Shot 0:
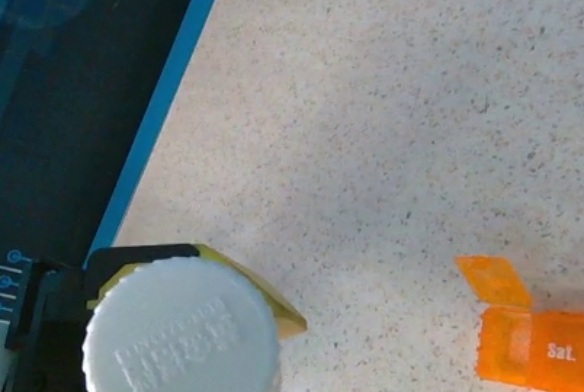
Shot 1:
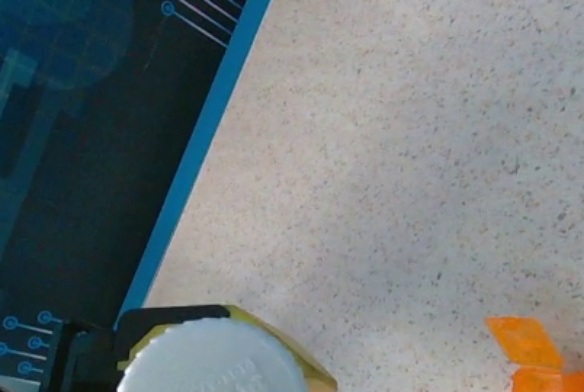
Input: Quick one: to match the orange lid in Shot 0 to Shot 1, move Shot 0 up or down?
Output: Down
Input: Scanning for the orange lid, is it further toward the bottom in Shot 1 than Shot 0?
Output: Yes
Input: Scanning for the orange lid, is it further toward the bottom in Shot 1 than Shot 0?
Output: Yes
